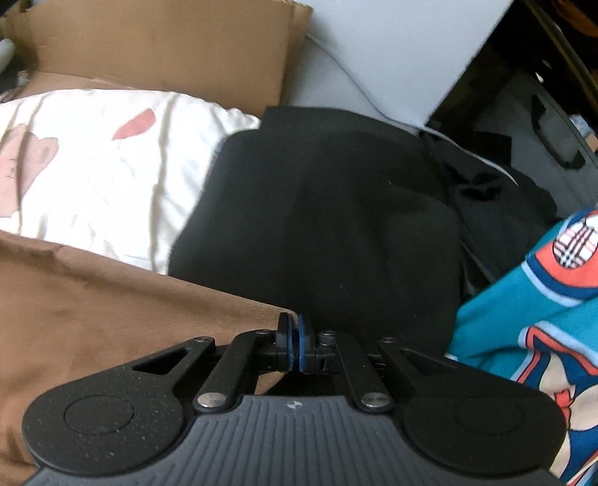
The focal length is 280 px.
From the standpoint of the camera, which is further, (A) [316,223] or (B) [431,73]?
(B) [431,73]

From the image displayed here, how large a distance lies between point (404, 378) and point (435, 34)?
1.308ft

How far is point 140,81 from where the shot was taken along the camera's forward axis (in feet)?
1.29

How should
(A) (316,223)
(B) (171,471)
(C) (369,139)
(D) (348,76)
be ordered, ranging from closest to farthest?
(B) (171,471), (A) (316,223), (C) (369,139), (D) (348,76)

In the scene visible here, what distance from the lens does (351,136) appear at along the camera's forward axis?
0.27 metres

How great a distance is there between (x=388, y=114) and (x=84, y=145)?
46.3 cm

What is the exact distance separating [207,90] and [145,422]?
473mm

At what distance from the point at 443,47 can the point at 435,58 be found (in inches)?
0.86

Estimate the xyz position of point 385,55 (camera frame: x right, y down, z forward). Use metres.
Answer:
(0.120, -0.269, 0.296)

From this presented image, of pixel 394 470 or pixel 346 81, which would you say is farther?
pixel 346 81

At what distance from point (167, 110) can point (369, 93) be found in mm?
303

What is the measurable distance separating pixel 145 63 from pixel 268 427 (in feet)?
1.81

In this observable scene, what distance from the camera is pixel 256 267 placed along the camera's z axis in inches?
8.48

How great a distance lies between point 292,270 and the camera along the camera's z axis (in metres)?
0.22

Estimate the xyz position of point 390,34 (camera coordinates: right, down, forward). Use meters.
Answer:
(0.122, -0.287, 0.267)

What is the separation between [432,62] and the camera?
0.931 feet

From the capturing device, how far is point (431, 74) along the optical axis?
30.1 cm

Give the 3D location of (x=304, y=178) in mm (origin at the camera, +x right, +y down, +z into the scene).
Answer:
(7, -64, 233)

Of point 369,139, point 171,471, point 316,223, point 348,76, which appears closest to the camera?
point 171,471

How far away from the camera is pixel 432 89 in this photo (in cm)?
32.1

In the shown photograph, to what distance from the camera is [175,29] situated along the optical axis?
0.938ft

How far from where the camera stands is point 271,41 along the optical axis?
28.5 centimetres

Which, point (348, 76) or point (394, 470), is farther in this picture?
point (348, 76)
